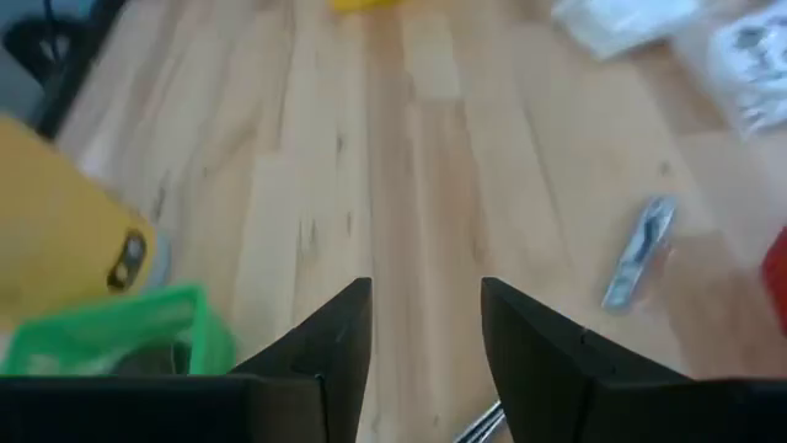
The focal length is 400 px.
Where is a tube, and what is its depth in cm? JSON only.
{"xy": [640, 251], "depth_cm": 22.9}
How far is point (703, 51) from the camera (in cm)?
28.2
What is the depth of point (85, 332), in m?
0.228
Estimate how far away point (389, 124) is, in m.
0.325
